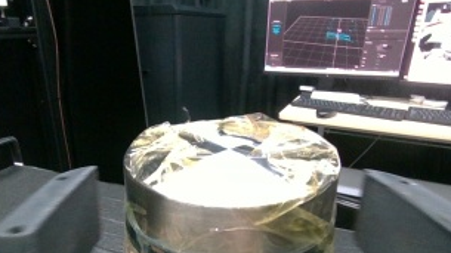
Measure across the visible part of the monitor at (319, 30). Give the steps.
Actual span ≈ 67.3 cm
Endpoints: (267, 29), (409, 34)
Span in the image = sqrt((409 - 267)^2 + (34 - 29)^2) = 142 px
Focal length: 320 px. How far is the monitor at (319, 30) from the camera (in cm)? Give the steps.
Distance from the camera = focal length * actual span / span in the image = 320 * 67.3 / 142 = 151.7 cm
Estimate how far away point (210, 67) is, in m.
1.924
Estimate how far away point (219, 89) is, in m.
2.098
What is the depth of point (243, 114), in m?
2.184
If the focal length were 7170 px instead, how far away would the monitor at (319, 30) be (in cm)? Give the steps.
Distance from the camera = focal length * actual span / span in the image = 7170 * 67.3 / 142 = 3398.2 cm
